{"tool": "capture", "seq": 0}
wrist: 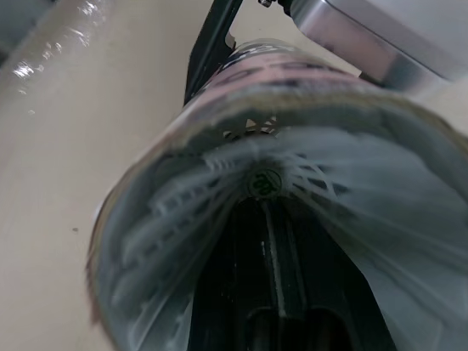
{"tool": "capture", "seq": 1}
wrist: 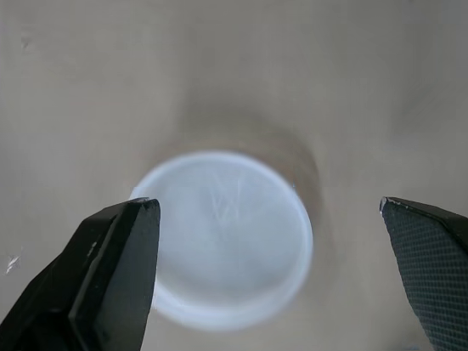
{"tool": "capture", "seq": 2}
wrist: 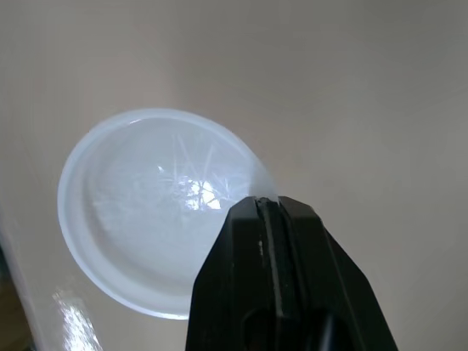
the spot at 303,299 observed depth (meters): 0.058
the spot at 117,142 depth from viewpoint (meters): 0.105
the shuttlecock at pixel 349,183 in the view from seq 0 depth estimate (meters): 0.080
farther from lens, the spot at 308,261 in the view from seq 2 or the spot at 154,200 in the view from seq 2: spot at 154,200 in the view from seq 2
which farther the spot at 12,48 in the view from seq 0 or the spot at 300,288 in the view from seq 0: spot at 12,48 in the view from seq 0
